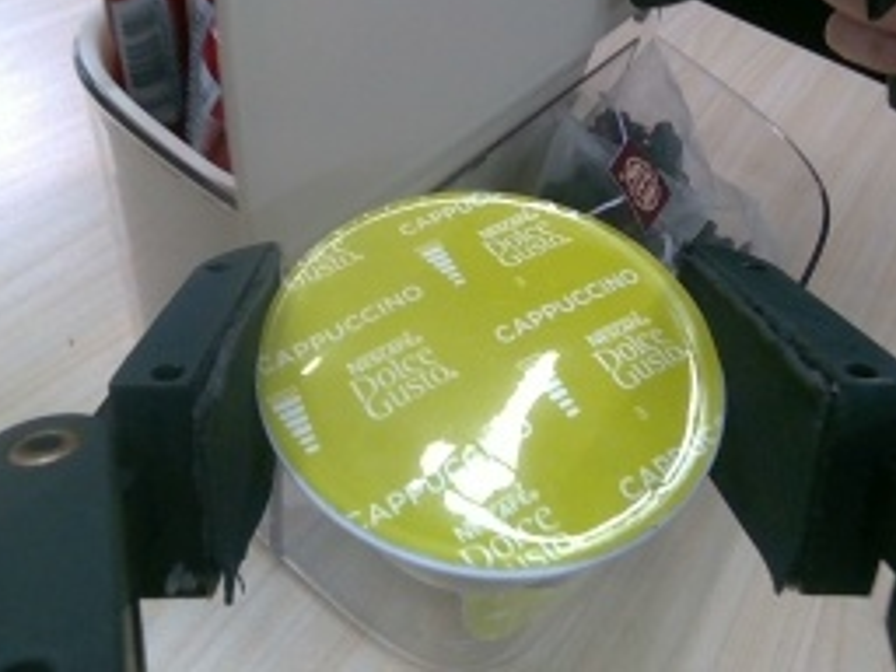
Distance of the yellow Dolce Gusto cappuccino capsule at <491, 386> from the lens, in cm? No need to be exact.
7 centimetres
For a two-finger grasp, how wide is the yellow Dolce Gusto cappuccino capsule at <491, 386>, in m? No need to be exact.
0.05 metres
